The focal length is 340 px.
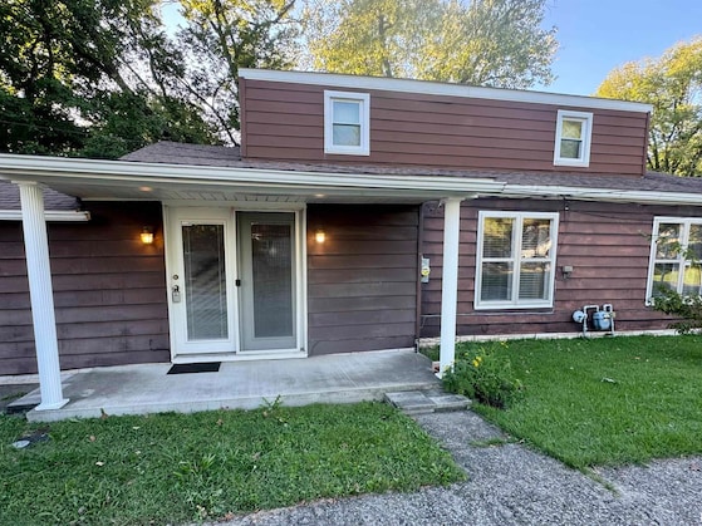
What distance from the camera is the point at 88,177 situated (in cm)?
260

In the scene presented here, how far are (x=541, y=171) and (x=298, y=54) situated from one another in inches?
369

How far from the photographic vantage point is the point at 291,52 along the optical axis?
37.9 feet

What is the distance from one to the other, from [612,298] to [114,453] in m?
6.91

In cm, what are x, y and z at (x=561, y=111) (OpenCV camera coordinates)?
(376, -271, 621)

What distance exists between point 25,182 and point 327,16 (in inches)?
458

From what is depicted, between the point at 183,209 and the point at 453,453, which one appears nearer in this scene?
the point at 453,453

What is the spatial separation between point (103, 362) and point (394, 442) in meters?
3.57

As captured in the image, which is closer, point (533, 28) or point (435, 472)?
point (435, 472)

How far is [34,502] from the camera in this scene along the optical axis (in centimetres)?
194

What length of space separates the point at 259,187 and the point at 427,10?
11.4 metres

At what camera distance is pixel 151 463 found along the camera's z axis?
2323mm

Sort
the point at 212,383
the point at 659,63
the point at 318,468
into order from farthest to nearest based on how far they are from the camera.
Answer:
the point at 659,63 → the point at 212,383 → the point at 318,468

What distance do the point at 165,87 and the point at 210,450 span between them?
11865 millimetres

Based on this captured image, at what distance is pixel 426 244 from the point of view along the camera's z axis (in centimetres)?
497

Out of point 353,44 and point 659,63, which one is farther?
point 659,63

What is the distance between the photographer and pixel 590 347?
5.16m

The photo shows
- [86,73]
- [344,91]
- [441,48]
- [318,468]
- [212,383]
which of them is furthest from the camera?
[441,48]

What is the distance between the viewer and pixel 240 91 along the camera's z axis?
204 inches

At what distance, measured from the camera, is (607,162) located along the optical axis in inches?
255

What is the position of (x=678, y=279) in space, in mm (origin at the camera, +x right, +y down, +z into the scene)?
(5573, 280, 5997)

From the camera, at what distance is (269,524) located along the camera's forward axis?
6.18ft

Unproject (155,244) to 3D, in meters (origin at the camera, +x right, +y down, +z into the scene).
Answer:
(-2.38, -0.23, 4.03)
